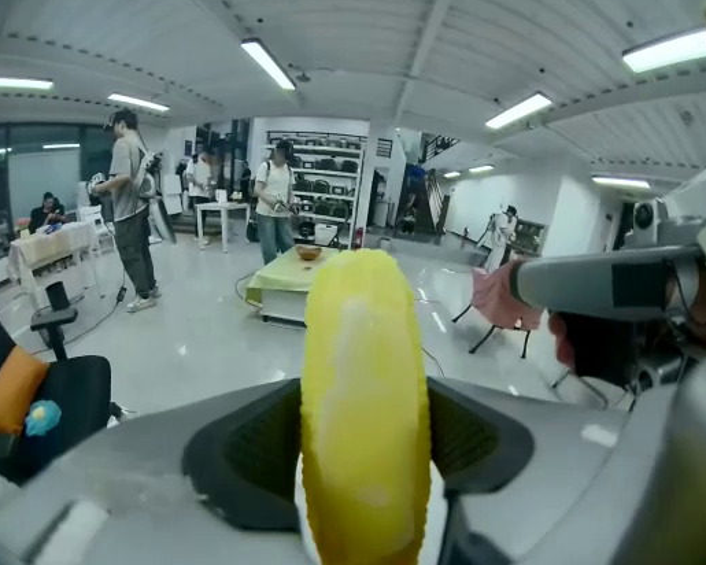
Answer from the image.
(1) In this image, which is closer: the point at (518, 157) or the point at (285, 194)?
Solution: The point at (285, 194).
(2) Which object has the greater depth, the point at (305, 235) or the point at (237, 350)?
Solution: The point at (305, 235).
(3) Tell me: the point at (178, 154) or the point at (176, 261), which is nearer the camera?
Solution: The point at (176, 261).
(4) What's the spatial distance between the point at (237, 350) and the point at (178, 154), in meters?
Solution: 5.50 metres.
(5) Depth estimate for the point at (185, 266), please. (in meters)
Solution: 2.32 metres.
(6) Between the point at (285, 194) and the point at (176, 261), how far is it, in meters?
Solution: 1.99 metres.
(7) dist the point at (185, 266) to the point at (305, 235), in meters?
Solution: 2.07 metres.
